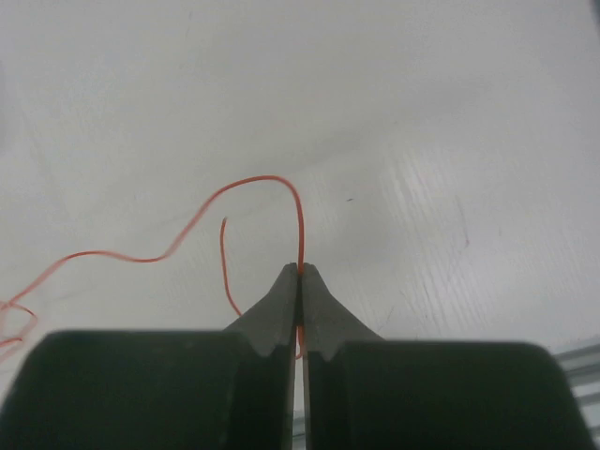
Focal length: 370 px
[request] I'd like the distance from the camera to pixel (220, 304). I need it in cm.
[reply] 36.4 cm
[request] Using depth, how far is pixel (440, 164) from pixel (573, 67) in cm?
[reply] 13.7 cm
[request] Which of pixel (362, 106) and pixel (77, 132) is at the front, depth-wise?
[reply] pixel (362, 106)
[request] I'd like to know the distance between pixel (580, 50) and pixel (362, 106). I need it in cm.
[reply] 18.6 cm
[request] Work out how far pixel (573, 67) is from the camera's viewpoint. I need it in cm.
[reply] 31.1 cm
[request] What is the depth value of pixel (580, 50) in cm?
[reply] 30.9 cm
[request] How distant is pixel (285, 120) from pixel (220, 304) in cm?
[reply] 19.2 cm
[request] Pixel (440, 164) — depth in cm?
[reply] 32.0 cm
